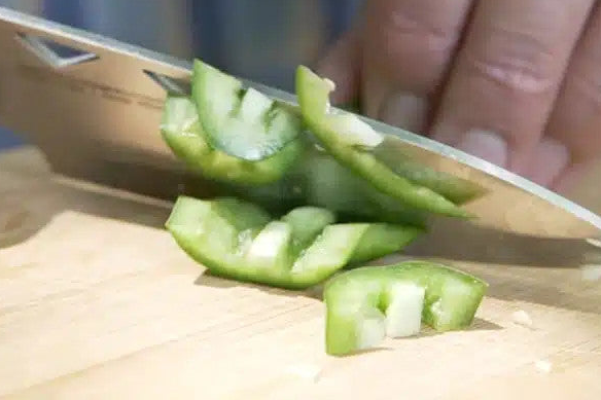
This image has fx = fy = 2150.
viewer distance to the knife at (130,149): 46cm
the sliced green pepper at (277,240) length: 5cm
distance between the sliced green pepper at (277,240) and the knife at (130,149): 5cm
